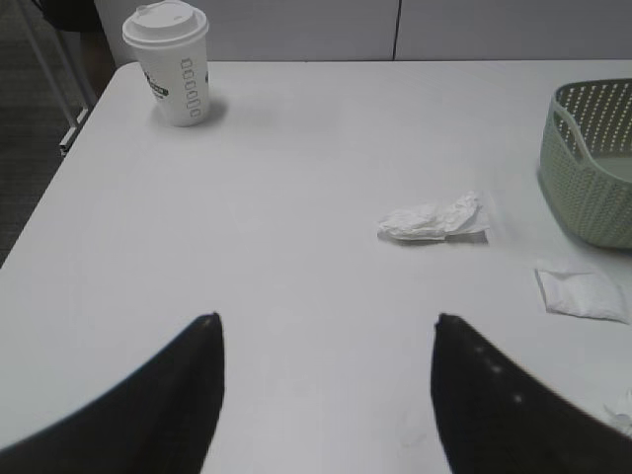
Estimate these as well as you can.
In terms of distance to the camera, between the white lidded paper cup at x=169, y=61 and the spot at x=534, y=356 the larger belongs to the white lidded paper cup at x=169, y=61.
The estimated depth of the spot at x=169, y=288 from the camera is 0.422 m.
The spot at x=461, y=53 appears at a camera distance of 0.700 m.
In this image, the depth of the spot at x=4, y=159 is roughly 1.618 m.
